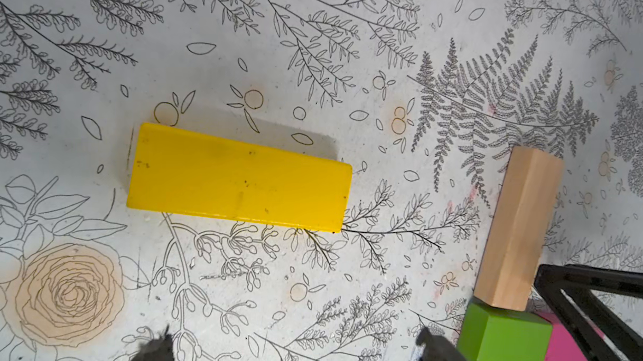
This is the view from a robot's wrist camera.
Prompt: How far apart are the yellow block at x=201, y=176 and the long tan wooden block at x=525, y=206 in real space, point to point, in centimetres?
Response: around 18.2 cm

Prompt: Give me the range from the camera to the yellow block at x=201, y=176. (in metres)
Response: around 0.135 m

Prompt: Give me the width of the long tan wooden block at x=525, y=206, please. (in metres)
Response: around 0.031 m

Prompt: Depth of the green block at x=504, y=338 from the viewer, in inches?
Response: around 8.2 in

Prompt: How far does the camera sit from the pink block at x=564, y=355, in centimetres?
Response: around 23.3 cm

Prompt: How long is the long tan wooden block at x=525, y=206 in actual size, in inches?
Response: around 3.4 in

